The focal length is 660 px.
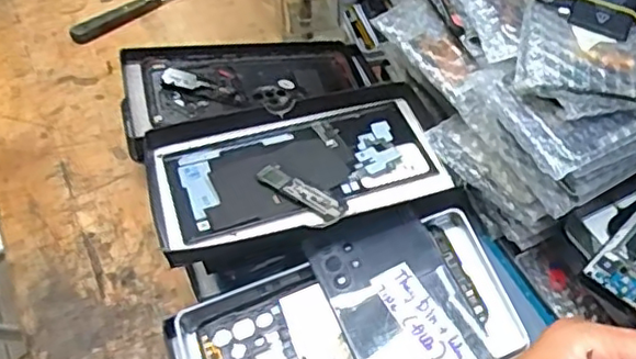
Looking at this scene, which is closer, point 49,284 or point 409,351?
point 409,351

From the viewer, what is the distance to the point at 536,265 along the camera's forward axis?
42.0 centimetres

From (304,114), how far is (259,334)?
0.503ft

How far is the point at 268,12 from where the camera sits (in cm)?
62.3

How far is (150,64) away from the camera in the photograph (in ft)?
1.719

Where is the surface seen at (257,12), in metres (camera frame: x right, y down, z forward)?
(-0.053, -0.153, 0.628)

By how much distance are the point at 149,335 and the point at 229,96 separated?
187 millimetres

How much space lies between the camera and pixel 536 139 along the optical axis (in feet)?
1.110

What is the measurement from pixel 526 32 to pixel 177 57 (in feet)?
0.924

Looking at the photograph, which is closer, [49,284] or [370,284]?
[370,284]

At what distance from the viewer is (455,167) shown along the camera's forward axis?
40.5cm

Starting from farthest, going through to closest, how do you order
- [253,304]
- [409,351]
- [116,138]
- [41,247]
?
[116,138] > [41,247] > [253,304] > [409,351]

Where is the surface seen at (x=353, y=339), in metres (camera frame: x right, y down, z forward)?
(0.021, 0.089, 0.371)

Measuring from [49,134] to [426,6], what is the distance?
292 mm

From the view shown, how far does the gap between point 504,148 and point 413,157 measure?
7.3 centimetres

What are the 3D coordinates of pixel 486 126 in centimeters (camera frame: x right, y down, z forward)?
(10.1, -3.2, 38.7)

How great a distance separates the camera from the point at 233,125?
459mm

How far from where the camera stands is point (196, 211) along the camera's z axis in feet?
1.358

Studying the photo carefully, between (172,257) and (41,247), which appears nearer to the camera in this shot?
(172,257)

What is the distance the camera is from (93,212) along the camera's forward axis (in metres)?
0.478

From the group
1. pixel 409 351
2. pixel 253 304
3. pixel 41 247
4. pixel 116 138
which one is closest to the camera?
pixel 409 351

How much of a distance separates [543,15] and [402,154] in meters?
0.128

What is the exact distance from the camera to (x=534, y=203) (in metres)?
0.383
